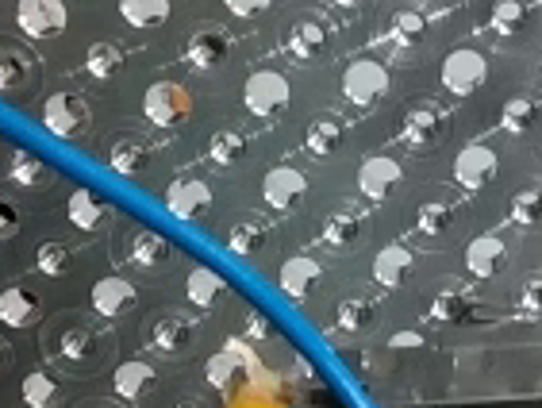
What depth does the camera see the spot at <344, 1> at? Use centimeters. Round it. -> 23 cm or so.
Measure the straight-line distance from the spot at <113, 25> to the spot at <113, 367>. Use centimeters. Round it. -> About 8 cm.
What is the depth value of the spot at <113, 25>? Use centimeters. Round it. -> Maybe 24 cm.
What depth does the camera see the spot at <74, 352> at? Use centimeters. Round it. -> It's 27 cm away.
Give the depth of the spot at <40, 332> relative to the camera. Use centimeters. Round it. -> I'd estimate 27 cm.
Depth of the spot at <113, 367> from the viewer? Use centimeters. Round it. -> 27 cm or so.
How far does the spot at <278, 109> lie from the point of view of this shot? Use centimeters. Round it. -> Close to 24 cm.
